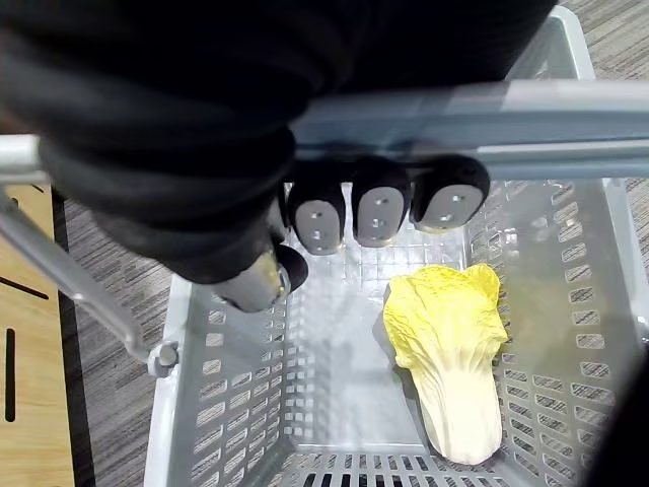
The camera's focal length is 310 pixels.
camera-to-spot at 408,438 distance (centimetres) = 28
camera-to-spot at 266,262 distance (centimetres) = 8
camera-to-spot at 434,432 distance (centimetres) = 25
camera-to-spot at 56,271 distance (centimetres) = 9
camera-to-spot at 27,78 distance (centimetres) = 4
